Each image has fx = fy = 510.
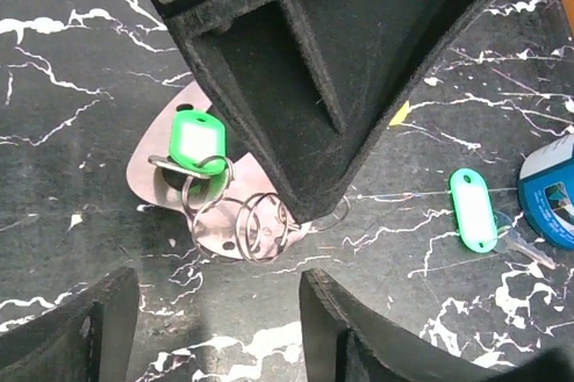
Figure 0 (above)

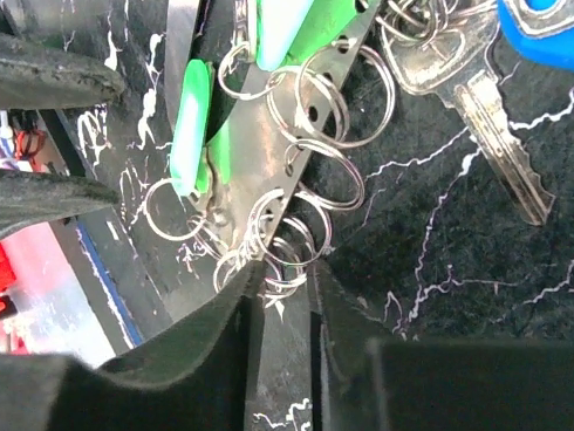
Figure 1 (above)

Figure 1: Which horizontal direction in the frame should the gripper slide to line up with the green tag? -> left
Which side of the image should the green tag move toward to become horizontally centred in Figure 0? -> left
